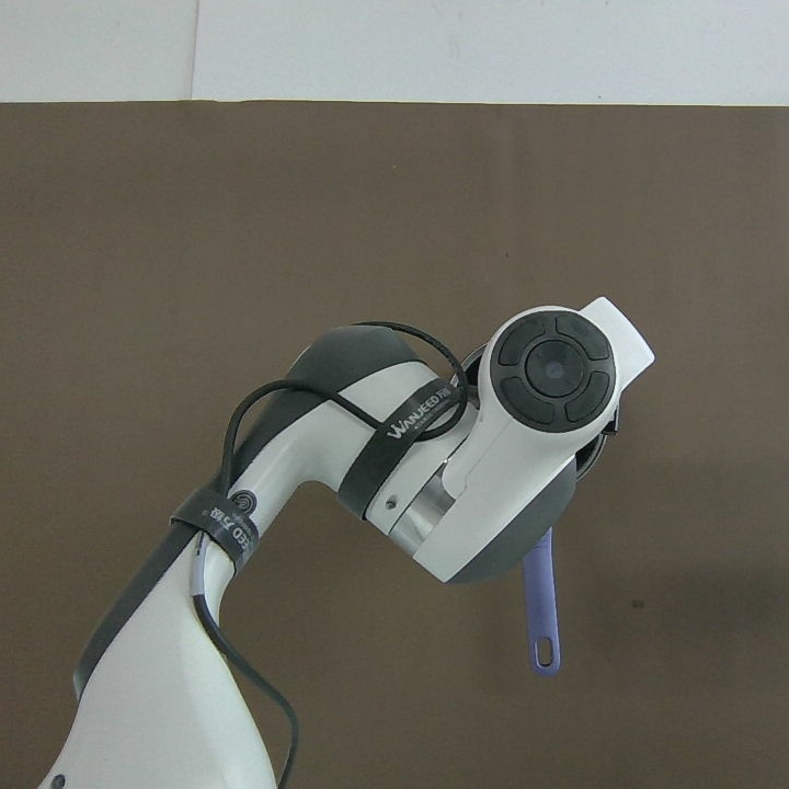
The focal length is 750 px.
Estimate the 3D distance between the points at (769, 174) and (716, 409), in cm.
30.1
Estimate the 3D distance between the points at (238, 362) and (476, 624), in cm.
41.2
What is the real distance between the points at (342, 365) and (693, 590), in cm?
57.0
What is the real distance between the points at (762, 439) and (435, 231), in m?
0.46
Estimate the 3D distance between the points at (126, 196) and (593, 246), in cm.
56.7
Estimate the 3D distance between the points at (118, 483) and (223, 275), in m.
0.27
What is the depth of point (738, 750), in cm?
82.9
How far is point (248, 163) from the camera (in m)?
0.92
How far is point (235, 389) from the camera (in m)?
0.88
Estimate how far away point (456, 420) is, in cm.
44.6
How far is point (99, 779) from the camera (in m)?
0.32
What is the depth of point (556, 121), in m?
0.93
